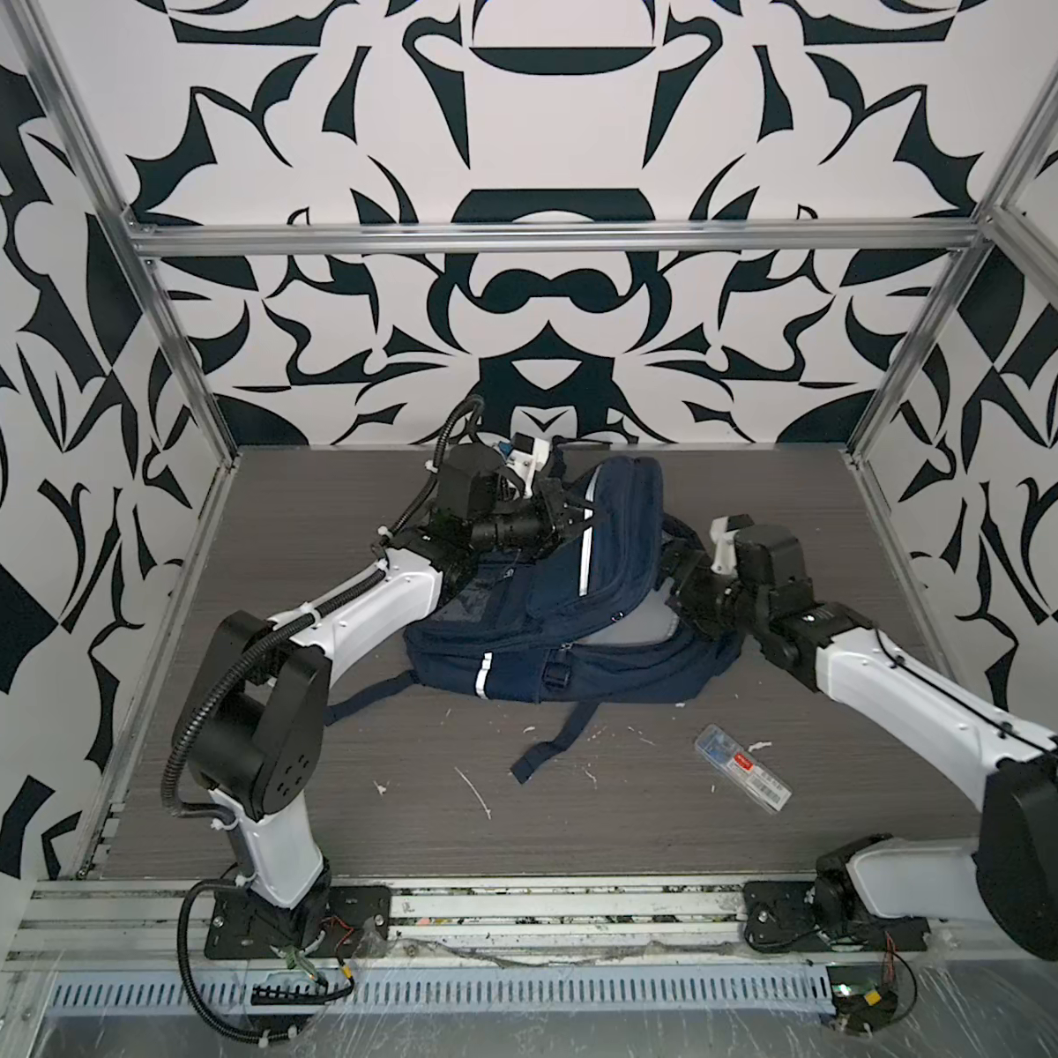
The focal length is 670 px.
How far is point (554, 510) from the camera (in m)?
0.746
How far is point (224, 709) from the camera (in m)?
0.487
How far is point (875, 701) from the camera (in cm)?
56.1
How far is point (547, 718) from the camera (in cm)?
90.7
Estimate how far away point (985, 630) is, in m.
0.955
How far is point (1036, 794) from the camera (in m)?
0.426
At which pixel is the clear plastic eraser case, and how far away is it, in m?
(713, 742), 0.879 m
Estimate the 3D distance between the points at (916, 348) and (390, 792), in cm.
106.8
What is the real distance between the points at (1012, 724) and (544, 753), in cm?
53.6
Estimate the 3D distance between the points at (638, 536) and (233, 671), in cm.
50.7
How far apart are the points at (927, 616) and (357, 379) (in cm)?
102.9
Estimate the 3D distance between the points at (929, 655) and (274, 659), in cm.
92.9
